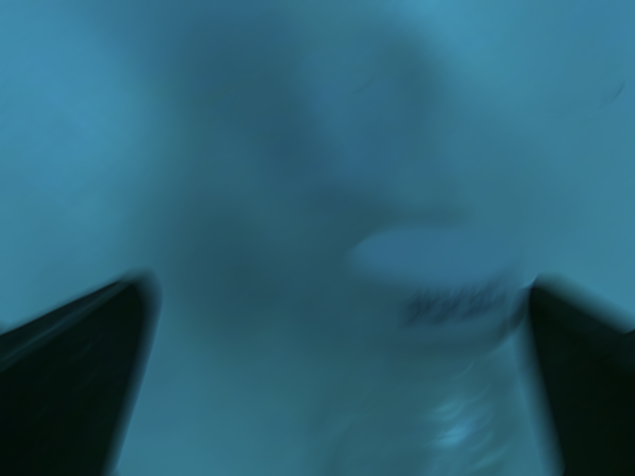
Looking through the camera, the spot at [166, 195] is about 7.2in away.
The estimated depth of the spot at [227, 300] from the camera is 7.6in.
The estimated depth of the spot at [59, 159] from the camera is 7.0in.
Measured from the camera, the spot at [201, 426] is 8.2in away.
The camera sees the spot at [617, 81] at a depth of 7.0in.
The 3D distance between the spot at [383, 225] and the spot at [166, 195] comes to 2.5in.
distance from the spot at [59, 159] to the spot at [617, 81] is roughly 6.3in
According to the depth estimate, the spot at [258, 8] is 6.6in from the camera.
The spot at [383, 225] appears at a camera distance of 7.5in.
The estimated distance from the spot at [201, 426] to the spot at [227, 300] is 1.8in.
